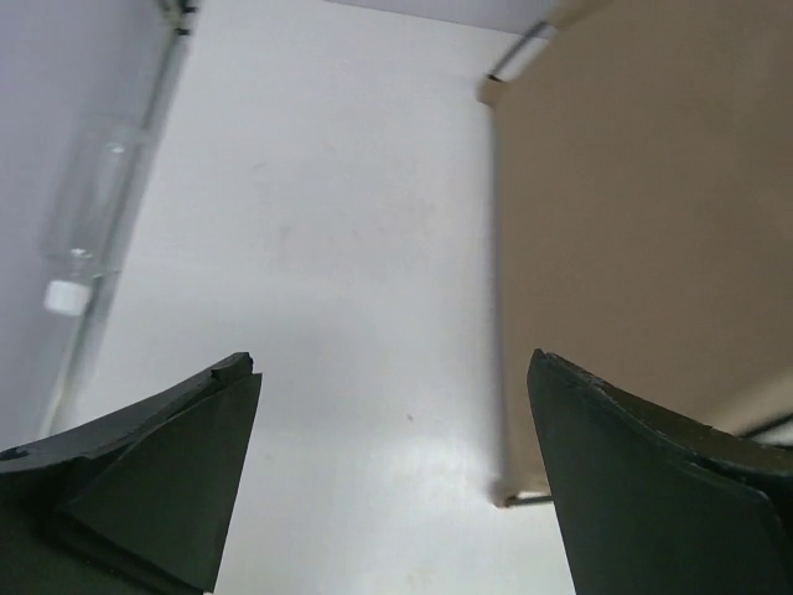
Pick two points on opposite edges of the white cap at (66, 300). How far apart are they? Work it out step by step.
Real span: about 3.0 cm
Edges: (63, 313), (71, 281)
Span in the image = sqrt((71 - 63)^2 + (313 - 281)^2) = 33 px
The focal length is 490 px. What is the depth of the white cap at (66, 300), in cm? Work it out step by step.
Depth = focal length * real span / span in the image = 490 * 3.0 / 33 = 44.5 cm
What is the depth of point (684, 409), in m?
0.254
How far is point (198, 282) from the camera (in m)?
0.460
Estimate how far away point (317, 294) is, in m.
0.463
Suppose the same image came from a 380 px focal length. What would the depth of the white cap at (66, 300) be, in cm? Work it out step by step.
Depth = focal length * real span / span in the image = 380 * 3.0 / 33 = 34.5 cm
